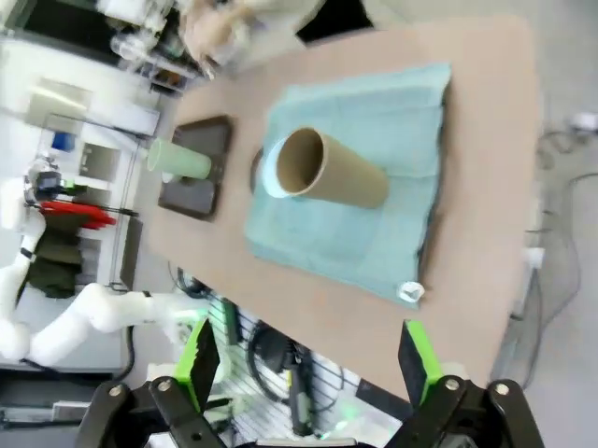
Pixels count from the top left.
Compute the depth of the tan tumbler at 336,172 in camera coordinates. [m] 0.388 m.
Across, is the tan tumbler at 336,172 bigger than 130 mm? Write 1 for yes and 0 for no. 0
